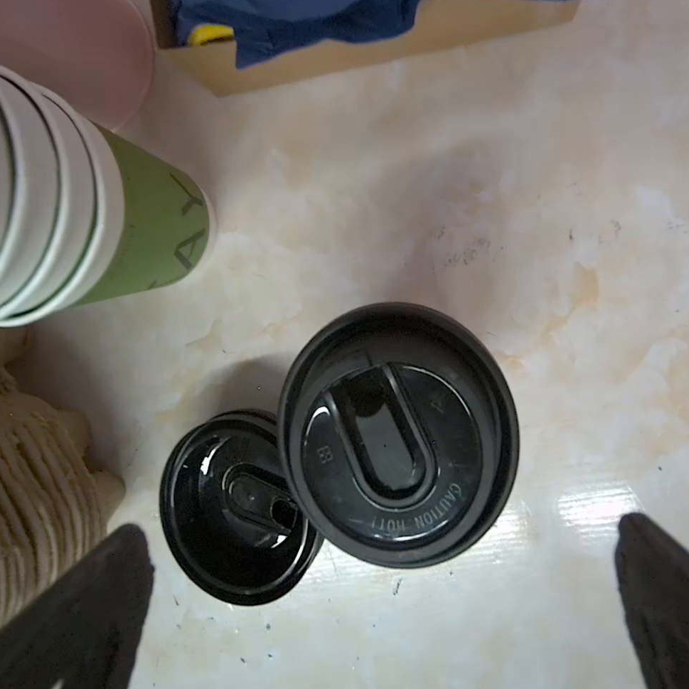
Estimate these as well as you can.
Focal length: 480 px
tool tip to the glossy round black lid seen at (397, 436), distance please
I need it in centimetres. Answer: My estimate: 6.7 cm.
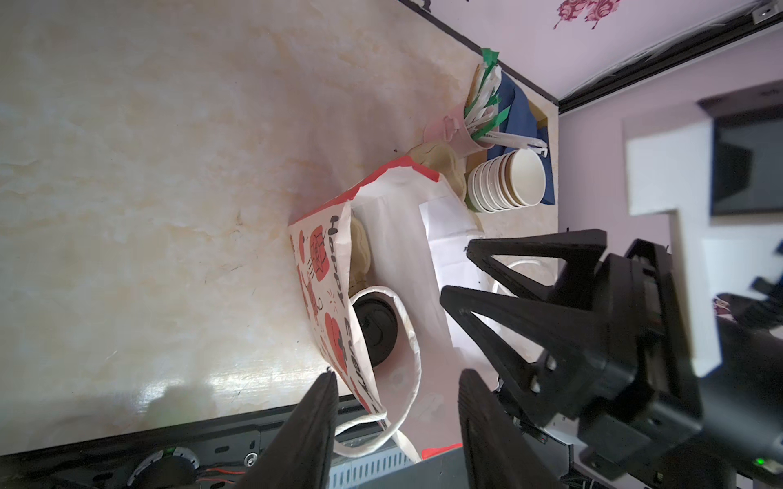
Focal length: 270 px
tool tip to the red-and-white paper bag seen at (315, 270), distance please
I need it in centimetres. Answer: My estimate: 18.9 cm.
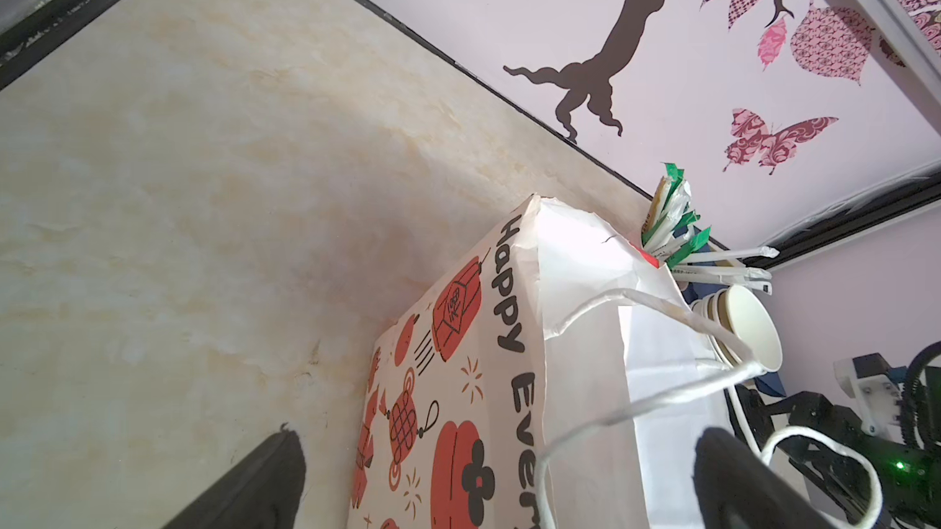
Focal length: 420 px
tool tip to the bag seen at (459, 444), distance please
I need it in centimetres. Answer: My estimate: 12.5 cm.
